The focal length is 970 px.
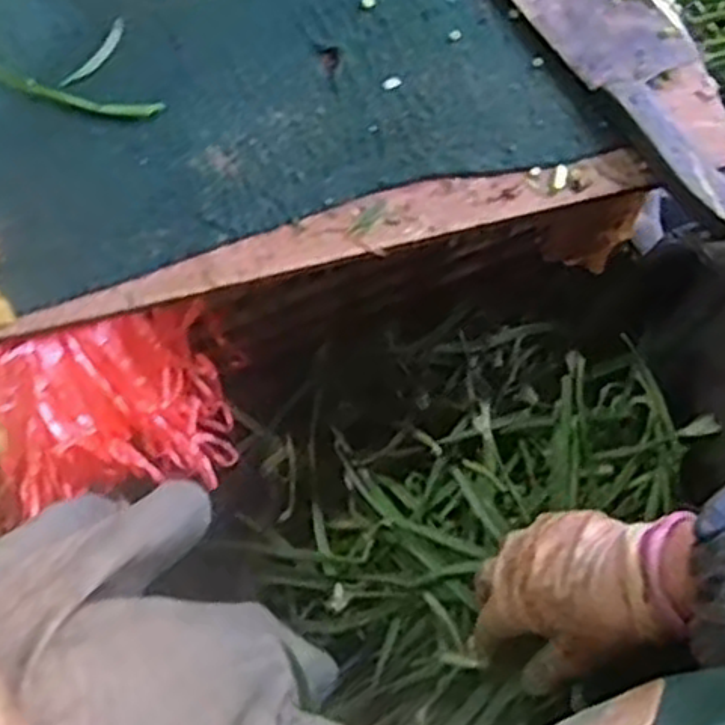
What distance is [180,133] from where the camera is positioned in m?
0.599

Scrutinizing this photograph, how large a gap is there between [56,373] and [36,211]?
98mm

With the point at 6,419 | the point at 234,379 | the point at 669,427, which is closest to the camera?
the point at 6,419

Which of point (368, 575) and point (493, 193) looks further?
point (368, 575)

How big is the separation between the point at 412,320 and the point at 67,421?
0.354 m

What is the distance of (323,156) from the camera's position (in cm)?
60.0

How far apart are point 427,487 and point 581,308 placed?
0.235 metres

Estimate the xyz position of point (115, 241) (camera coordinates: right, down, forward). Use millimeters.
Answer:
(-147, -72, 576)

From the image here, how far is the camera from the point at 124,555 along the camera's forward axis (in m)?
0.479

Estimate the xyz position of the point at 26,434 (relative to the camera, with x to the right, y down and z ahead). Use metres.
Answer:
(-0.197, 0.042, 0.574)

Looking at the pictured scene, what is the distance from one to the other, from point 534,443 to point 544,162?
7.90 inches

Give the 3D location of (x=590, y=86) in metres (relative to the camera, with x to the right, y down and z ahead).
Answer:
(0.145, -0.176, 0.611)

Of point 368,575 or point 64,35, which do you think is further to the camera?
point 368,575

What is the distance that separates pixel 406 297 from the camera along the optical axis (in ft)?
2.764

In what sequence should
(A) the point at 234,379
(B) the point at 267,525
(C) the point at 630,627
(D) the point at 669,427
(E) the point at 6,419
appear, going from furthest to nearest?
(A) the point at 234,379 > (B) the point at 267,525 > (D) the point at 669,427 > (E) the point at 6,419 > (C) the point at 630,627

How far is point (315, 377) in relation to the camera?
84.8 centimetres

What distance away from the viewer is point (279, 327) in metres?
0.836

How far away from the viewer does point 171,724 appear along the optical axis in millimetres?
438

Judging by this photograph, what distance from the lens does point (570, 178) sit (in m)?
0.600

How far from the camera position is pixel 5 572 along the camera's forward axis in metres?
0.450

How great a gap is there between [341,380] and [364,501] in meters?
0.181

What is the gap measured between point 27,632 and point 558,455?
1.202ft
